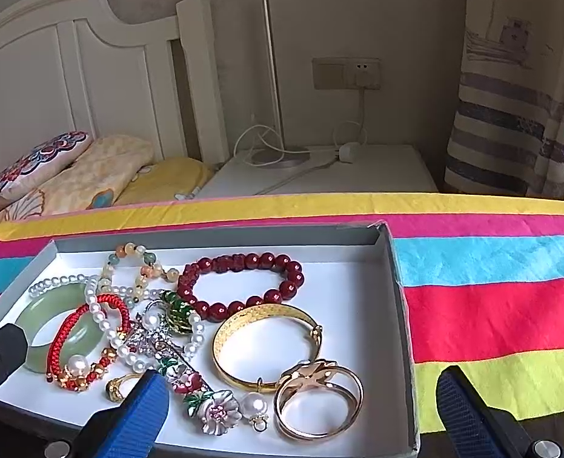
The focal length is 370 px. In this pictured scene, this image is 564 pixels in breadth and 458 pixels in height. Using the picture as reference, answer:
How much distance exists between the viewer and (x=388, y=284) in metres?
0.218

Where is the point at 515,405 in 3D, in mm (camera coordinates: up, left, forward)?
(-86, -117, 145)

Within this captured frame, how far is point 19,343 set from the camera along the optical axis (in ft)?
0.409

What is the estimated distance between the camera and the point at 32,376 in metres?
0.194

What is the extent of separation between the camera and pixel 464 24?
797 mm

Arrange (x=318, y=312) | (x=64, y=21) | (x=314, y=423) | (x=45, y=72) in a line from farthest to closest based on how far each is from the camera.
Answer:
(x=45, y=72), (x=64, y=21), (x=318, y=312), (x=314, y=423)

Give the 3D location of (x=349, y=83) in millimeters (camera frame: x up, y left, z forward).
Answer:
(398, -176, 945)

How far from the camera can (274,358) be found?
0.196m

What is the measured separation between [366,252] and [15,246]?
0.415m

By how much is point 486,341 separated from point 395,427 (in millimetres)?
85

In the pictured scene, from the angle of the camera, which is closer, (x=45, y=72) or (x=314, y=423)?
(x=314, y=423)

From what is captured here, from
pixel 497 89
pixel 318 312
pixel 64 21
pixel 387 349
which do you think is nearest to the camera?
pixel 387 349

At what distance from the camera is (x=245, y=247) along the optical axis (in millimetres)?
277

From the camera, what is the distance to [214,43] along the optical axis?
944mm

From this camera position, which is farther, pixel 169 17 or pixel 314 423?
pixel 169 17

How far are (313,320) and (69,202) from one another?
77.8cm

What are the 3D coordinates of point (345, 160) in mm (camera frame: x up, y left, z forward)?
(166, -148, 871)

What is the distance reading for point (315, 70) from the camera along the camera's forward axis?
943mm

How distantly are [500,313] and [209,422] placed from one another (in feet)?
0.608

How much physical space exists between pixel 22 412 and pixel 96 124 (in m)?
1.132

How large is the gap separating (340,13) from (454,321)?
2.966ft

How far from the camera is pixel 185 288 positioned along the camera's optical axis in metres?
0.248

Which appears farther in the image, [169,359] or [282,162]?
[282,162]
